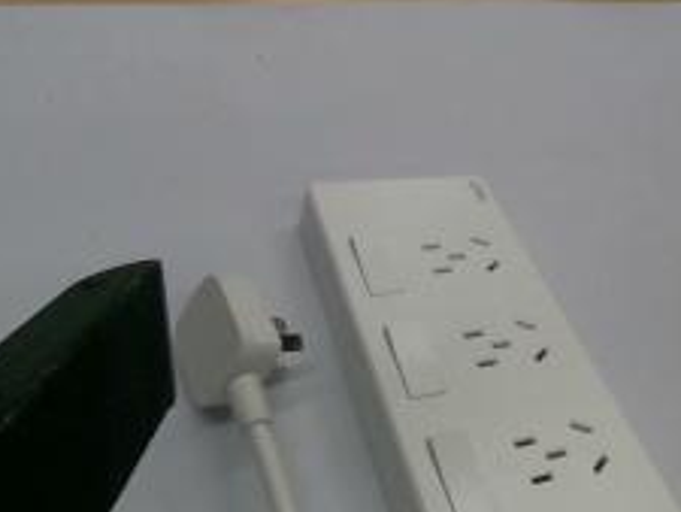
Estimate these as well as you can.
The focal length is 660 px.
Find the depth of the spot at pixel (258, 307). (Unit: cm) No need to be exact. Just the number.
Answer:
22
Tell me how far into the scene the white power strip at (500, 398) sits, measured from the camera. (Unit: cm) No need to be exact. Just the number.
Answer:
22
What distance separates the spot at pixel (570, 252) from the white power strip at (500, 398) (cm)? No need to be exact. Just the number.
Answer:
12
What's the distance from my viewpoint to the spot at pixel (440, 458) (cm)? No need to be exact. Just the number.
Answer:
20
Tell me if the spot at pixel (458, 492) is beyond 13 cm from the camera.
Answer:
yes
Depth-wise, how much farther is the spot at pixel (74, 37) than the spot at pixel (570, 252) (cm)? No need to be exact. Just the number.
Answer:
5
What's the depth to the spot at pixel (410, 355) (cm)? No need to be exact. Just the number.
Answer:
23
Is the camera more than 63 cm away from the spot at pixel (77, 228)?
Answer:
no
